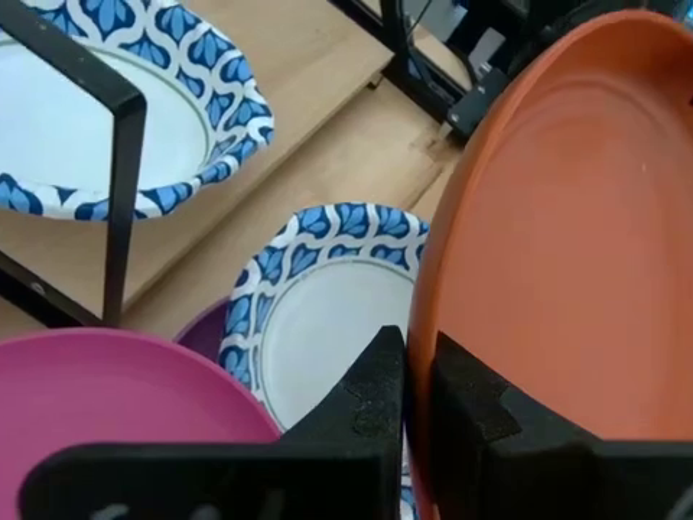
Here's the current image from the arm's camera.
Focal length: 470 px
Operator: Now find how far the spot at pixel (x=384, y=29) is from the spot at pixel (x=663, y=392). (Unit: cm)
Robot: Around 47.1 centimetres.
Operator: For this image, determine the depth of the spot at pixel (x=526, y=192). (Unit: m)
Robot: Around 0.128 metres.
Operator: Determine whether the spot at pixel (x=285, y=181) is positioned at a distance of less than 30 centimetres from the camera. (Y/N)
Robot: N.
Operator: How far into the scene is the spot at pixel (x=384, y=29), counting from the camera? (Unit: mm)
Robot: Around 515 millimetres.
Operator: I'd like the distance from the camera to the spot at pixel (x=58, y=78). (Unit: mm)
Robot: Around 277 millimetres.
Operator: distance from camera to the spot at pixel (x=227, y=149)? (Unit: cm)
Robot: Around 26.1 centimetres.
